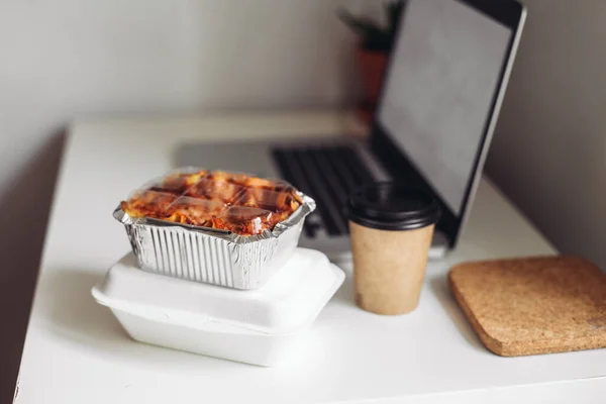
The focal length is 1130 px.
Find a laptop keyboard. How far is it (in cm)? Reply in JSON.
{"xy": [324, 182], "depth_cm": 127.7}
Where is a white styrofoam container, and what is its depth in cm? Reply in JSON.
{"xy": [223, 309], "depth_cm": 91.2}
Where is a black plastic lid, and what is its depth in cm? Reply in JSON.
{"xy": [393, 207], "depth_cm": 98.0}
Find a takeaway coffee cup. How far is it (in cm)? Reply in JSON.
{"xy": [390, 244], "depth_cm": 97.0}
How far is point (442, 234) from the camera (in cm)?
111.8
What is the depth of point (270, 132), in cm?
149.1
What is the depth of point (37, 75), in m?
1.499
